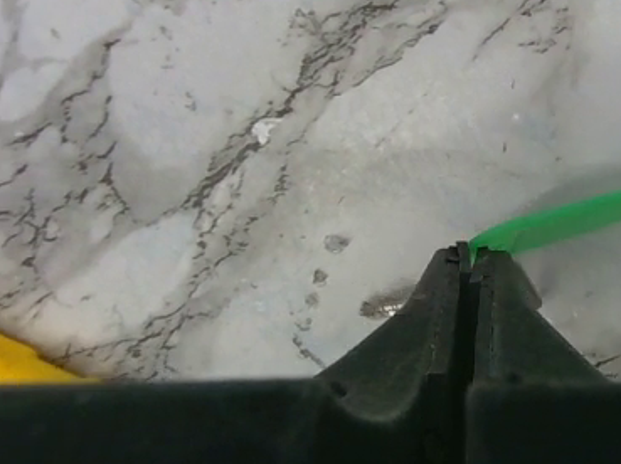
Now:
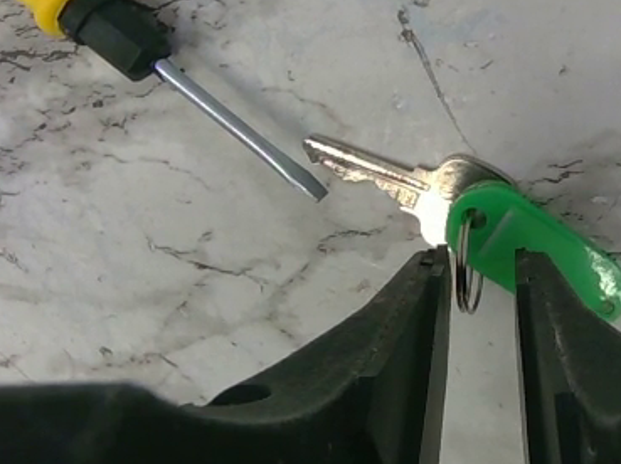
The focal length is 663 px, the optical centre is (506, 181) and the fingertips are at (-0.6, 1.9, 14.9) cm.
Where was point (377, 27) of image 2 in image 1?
[281, 353]
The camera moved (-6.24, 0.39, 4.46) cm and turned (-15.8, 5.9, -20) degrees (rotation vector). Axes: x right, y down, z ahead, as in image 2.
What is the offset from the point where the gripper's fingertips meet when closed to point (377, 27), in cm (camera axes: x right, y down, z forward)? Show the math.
In image 1: (281, 353)
Lens distortion: small
Corrected for the turn = (281, 353) rotated by (15.8, -5.9, 20) degrees = (192, 72)
Disparity in x = 192 - 377 = -185 px
Pixels from centre = 192 - 506 = -314 px
Depth = (focal length × move right - pixels from centre × move ahead) / disparity = (663 × (-6.24) - (-314) × 4.46) / (-185) = (-4137.12 - (-1400.44)) / (-185) = -2736.68 / (-185) = 14.8 cm
Right of the camera = (x - centre x) × depth / focal length = (377 - 506) × 14.8 / 663 = -2.9 cm
Down from the camera = (y - centre y) × depth / focal length = (27 - 181) × 14.8 / 663 = -3.4 cm
Offset = (right, down, depth) - fingertips = (-2.9, -3.4, 14.8) - (-0.6, 1.9, 14.9) = (-2.3, -5.3, -0.1) cm
Between the fingers? no
